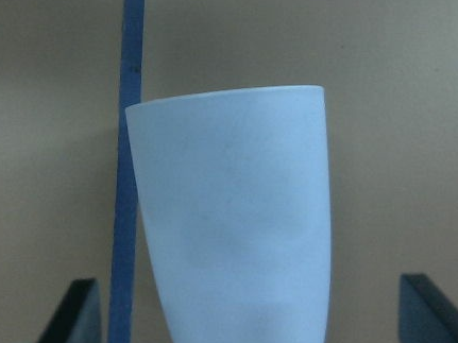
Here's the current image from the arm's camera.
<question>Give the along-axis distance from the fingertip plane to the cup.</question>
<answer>1.1 centimeters</answer>
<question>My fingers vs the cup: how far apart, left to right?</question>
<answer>0.3 centimeters to the left</answer>
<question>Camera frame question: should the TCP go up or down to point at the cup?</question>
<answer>up</answer>
